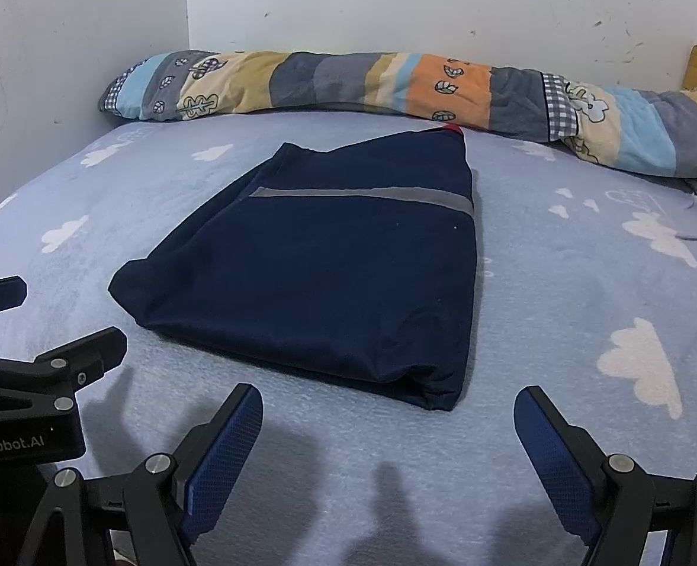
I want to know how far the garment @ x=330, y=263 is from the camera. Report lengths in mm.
260 mm

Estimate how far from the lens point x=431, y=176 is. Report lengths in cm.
33.9 cm

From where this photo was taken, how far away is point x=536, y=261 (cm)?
31.7 cm

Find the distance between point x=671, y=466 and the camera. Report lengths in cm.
14.6 cm

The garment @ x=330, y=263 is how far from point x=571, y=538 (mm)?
240 mm

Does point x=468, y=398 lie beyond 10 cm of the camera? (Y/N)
Y

